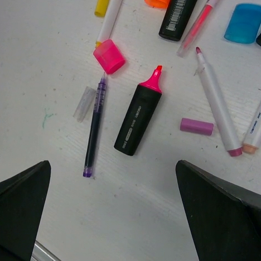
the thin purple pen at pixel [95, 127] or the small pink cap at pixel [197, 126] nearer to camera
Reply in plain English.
In this photo, of the thin purple pen at pixel [95, 127] and the small pink cap at pixel [197, 126], the one closer to the camera is the small pink cap.

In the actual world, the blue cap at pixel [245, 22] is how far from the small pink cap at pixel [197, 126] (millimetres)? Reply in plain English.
The blue cap at pixel [245, 22] and the small pink cap at pixel [197, 126] are 104 mm apart.

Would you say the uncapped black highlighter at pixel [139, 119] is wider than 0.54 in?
yes

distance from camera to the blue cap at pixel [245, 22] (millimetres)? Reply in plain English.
The blue cap at pixel [245, 22] lies at roughly 199 mm from the camera.

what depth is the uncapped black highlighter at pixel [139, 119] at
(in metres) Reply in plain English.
In camera coordinates, the uncapped black highlighter at pixel [139, 119] has a depth of 0.227 m.

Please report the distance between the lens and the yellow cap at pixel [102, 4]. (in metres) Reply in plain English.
Seen from the camera, the yellow cap at pixel [102, 4] lies at a depth of 0.255 m.

